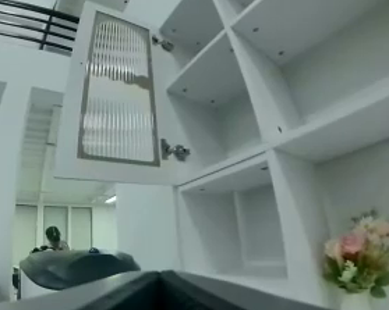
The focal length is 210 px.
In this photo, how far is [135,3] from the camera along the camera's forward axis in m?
1.94

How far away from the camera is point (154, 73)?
669mm

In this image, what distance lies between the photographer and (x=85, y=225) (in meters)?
5.15

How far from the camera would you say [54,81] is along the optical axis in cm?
156.6

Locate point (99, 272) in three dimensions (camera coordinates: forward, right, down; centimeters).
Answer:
(68.9, -35.7, 46.4)

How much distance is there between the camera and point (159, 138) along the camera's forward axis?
0.58 meters

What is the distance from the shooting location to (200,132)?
27.73 inches

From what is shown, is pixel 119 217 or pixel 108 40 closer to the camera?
pixel 108 40

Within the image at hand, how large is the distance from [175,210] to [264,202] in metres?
0.27

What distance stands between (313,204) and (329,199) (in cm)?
11.0

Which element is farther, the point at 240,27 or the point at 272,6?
the point at 240,27

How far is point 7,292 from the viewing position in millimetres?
866

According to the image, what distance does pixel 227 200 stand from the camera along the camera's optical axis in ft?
2.15

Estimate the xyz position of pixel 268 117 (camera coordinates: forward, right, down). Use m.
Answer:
(0.409, 0.145, -0.073)

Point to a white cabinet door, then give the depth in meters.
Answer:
[120, 90], 0.555 meters

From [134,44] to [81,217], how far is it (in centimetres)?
586.1

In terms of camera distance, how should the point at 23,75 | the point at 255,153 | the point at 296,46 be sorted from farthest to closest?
the point at 23,75 > the point at 296,46 > the point at 255,153

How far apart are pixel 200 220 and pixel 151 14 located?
1703 millimetres
